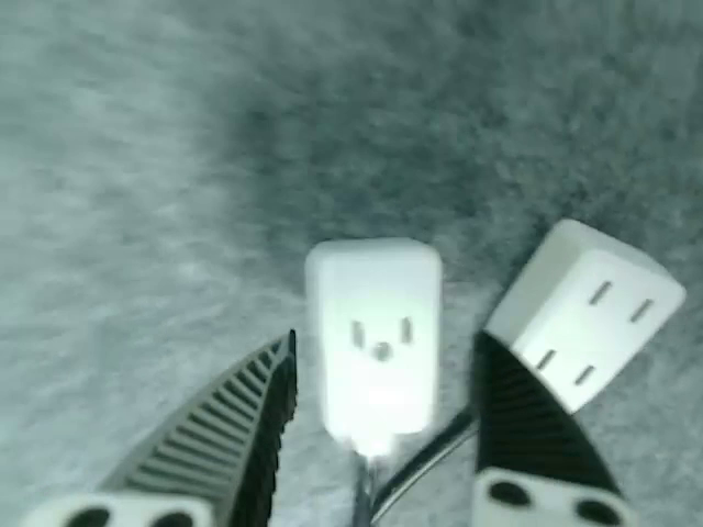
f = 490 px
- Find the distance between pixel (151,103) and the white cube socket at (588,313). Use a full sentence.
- The straight-line distance between pixel (151,103) and the white cube socket at (588,313) is 0.116 m.
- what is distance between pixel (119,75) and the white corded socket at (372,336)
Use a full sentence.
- Measured in 3D, the distance from pixel (119,75) to the white corded socket at (372,336) is 0.084 m.
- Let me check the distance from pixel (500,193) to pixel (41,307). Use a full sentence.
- Pixel (41,307) lies at a distance from pixel (500,193) of about 0.130 m.
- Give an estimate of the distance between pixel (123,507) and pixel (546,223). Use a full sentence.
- The estimated distance from pixel (546,223) to pixel (123,507) is 0.115 m.
